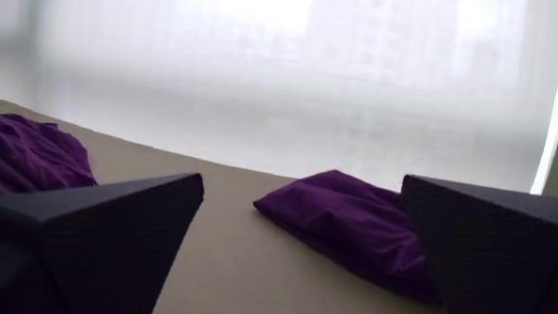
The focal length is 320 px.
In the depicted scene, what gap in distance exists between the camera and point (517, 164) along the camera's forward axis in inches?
24.05

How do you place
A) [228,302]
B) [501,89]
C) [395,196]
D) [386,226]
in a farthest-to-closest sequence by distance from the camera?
1. [501,89]
2. [395,196]
3. [386,226]
4. [228,302]

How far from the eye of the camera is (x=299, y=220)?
1.304ft

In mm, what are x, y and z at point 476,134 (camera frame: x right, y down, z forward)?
(425, -33, 605)

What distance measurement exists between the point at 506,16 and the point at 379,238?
0.560 m

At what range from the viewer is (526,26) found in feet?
1.667

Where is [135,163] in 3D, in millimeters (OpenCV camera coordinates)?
(-256, 19, 541)

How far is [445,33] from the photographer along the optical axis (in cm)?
54.9

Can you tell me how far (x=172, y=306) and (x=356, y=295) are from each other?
0.179 meters

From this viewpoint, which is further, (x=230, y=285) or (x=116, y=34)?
(x=116, y=34)

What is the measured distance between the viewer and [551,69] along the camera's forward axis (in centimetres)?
52.6

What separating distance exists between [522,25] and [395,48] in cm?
31.3

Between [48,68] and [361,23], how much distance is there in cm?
83.2

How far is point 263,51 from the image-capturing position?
0.618 metres

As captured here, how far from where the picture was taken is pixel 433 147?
62.7 cm

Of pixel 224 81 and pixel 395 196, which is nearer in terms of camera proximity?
pixel 395 196

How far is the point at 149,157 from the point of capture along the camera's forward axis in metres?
0.573

